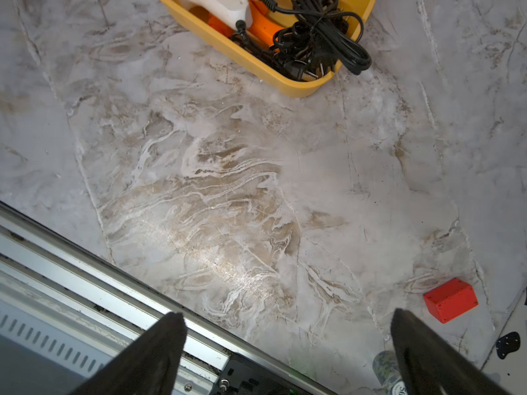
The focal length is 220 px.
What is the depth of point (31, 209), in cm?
28.1
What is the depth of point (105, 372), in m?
0.063
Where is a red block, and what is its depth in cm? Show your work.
Location: (451, 299)
Edges: (429, 311), (472, 288)
Span in the image = √((472 − 429)² + (311 − 288)²) = 49 px
Actual span ≈ 6.4 cm
Distance from the camera = focal length × actual span / span in the image = 220 × 6.4 / 49 = 28.7 cm
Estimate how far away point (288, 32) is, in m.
0.247
